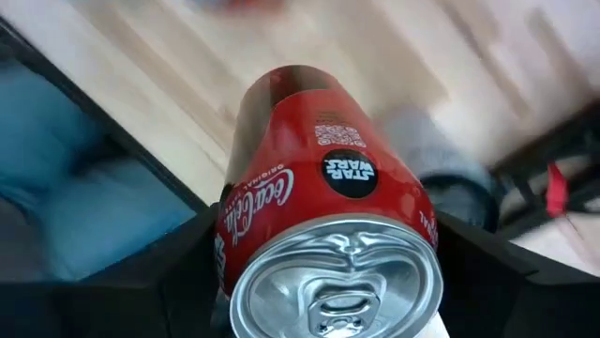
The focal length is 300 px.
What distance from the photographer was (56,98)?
0.337 m

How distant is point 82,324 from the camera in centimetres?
4.0

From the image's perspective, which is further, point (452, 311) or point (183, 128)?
point (183, 128)

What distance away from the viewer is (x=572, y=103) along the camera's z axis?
25.4cm

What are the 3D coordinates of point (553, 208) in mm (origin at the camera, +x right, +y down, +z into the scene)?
(226, 37, 266)

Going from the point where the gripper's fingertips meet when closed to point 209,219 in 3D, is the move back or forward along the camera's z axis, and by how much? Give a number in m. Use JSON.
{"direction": "back", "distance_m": 0.019}

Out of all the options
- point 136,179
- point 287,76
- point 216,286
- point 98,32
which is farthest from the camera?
point 136,179

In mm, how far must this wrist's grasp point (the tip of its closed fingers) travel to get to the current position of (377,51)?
205

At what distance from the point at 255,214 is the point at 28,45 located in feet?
1.291

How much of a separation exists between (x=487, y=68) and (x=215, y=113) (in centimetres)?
25.4

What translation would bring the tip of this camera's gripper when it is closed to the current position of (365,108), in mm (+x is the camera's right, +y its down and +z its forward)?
(52, -74, 177)

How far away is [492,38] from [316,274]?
26.9 centimetres

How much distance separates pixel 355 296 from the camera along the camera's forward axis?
0.233ft

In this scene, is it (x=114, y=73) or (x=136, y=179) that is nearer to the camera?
(x=114, y=73)

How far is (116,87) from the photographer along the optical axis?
321 mm

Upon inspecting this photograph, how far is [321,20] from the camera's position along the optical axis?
0.263 metres

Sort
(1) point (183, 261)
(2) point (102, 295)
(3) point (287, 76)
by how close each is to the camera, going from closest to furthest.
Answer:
(2) point (102, 295) → (1) point (183, 261) → (3) point (287, 76)

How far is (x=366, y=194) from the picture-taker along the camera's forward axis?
6.6 cm

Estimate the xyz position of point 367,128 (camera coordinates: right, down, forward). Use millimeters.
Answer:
(20, -12, 90)

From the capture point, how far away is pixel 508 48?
247 mm

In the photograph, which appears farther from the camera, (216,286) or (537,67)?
(537,67)

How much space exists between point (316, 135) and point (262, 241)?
1.23 inches

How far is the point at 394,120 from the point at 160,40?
0.237 meters

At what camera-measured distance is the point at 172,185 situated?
1.165 ft

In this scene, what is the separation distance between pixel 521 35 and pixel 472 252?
0.250 m

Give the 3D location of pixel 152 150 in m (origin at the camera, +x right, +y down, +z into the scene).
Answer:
(-0.166, -0.019, 0.346)

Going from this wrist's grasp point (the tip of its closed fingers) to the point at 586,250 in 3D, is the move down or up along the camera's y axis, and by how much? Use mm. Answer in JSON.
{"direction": "down", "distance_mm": 64}
